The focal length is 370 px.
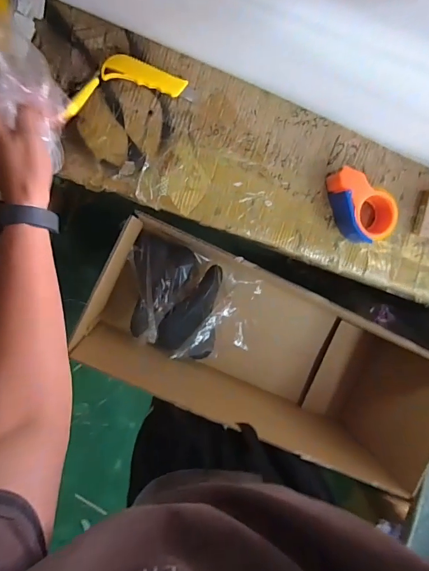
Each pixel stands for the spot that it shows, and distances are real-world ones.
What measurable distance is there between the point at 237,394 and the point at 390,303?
54.6 centimetres

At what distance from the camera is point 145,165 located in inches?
23.75

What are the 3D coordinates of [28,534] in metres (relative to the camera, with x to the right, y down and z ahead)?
(-0.136, 0.182, 0.281)

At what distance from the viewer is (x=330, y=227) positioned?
66.8 centimetres

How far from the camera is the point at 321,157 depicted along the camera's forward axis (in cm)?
64.8

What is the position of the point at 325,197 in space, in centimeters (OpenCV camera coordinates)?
(20.3, -16.1, 66.3)

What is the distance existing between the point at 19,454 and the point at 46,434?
3.0 centimetres

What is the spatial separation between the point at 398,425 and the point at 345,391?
0.163 m

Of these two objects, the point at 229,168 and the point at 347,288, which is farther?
the point at 347,288

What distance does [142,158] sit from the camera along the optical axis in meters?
0.601

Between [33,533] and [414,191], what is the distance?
0.736 m

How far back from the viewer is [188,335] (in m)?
0.968

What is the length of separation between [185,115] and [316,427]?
2.974ft

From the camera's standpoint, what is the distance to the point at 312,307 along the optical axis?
1076mm

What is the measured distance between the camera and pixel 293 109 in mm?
633

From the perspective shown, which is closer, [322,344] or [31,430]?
[31,430]

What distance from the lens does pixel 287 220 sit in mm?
654

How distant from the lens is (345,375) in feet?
3.611

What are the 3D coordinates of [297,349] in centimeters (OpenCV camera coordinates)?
(24.7, 18.9, 110.0)

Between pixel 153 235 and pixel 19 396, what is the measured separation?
2.121 ft

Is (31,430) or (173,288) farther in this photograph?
(173,288)

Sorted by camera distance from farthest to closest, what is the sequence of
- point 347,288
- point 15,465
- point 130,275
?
point 347,288 → point 130,275 → point 15,465

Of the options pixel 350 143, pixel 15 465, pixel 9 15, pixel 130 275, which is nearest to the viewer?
pixel 15 465
